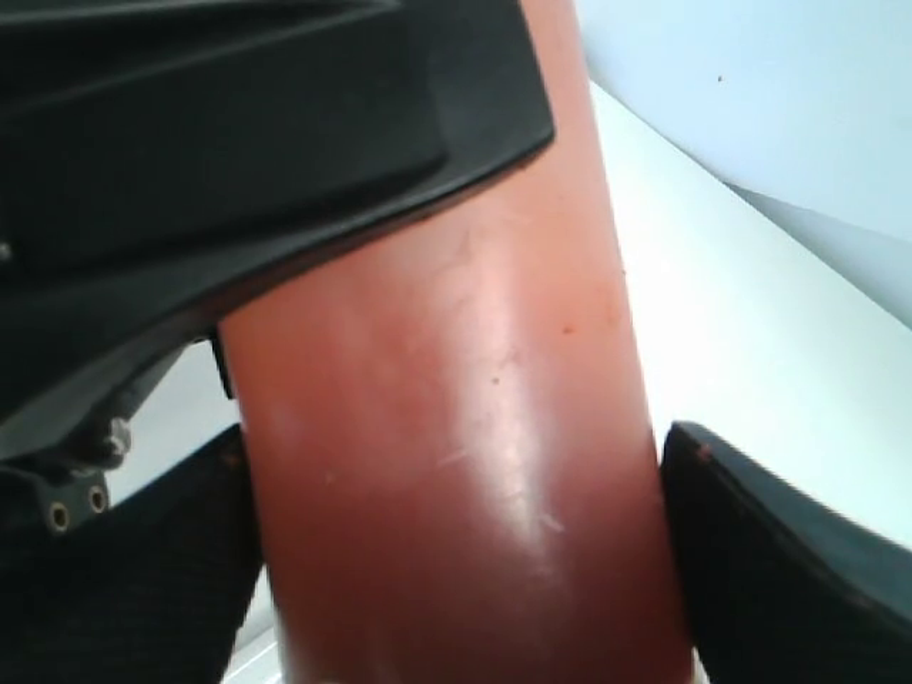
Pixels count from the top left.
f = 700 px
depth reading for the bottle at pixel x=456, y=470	8.6 centimetres
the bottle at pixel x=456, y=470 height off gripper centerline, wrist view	Up by 2.5 centimetres
